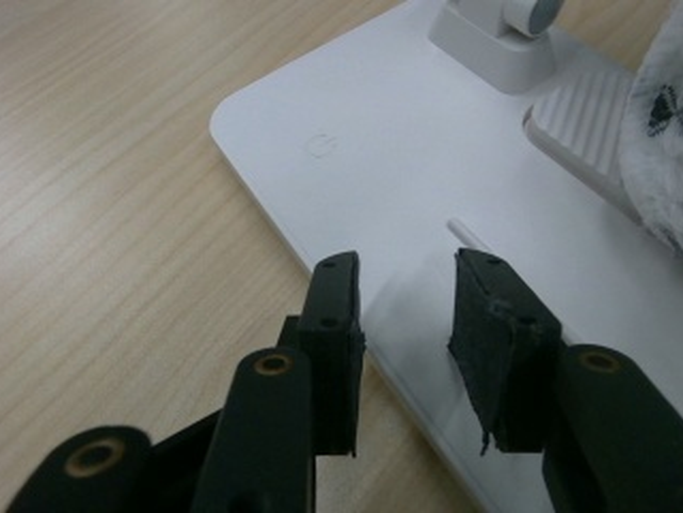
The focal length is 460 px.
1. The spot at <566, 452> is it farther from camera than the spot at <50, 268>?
No
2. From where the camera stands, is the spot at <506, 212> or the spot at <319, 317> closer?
The spot at <319, 317>
